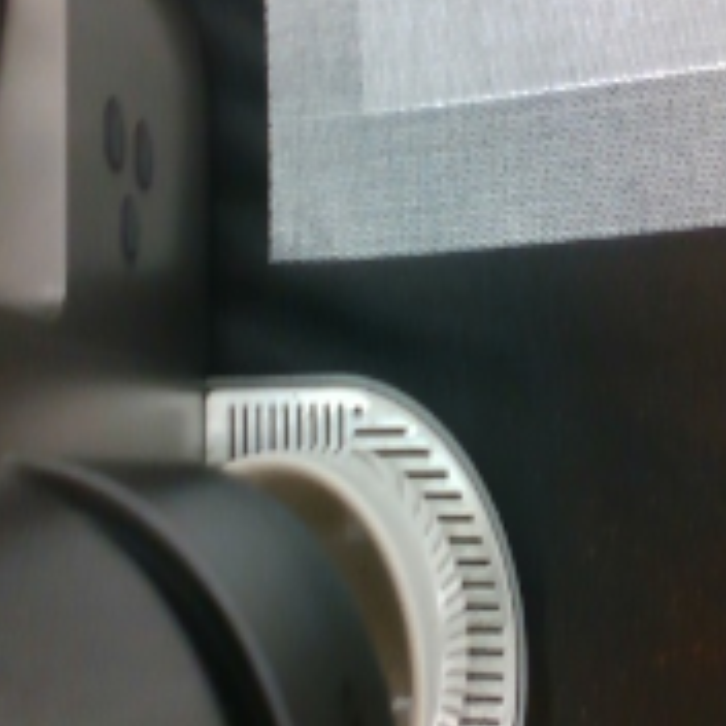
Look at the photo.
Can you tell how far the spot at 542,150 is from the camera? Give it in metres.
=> 0.412 metres.
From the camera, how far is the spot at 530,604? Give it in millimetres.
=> 402 millimetres.
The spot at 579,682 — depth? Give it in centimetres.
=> 39.7 centimetres.
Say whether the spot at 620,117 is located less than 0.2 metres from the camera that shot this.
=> No.
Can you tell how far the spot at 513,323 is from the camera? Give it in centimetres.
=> 40.9 centimetres.
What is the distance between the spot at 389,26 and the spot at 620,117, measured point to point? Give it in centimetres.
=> 9.9 centimetres.
